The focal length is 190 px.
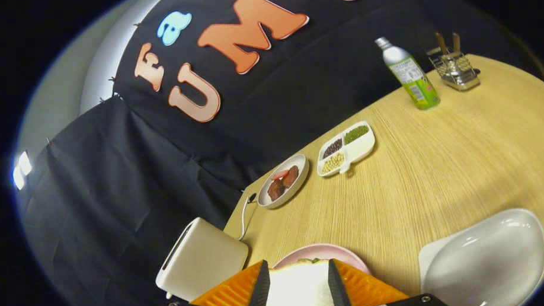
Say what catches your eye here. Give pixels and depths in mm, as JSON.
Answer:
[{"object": "pink plate", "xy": [320, 252], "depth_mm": 224}]

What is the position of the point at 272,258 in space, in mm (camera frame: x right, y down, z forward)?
(-5, 231, 326)

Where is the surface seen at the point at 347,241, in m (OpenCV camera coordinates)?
(0.103, 0.138, 0.229)

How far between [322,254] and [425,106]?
1.208 ft

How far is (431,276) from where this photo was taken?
0.306ft

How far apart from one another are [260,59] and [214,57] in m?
0.216

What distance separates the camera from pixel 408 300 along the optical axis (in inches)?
1.80

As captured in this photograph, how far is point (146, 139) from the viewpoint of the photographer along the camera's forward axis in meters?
1.106

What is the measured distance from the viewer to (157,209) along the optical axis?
2.969 ft

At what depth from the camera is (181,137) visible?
111.3cm

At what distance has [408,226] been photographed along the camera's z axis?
17.1cm

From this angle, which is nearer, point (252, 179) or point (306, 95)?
point (306, 95)

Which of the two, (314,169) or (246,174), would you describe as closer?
(314,169)

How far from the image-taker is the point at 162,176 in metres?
1.060

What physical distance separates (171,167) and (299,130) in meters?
0.816

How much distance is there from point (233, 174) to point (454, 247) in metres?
1.141

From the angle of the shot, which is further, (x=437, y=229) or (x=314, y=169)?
(x=314, y=169)

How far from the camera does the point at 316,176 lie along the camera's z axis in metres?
0.452
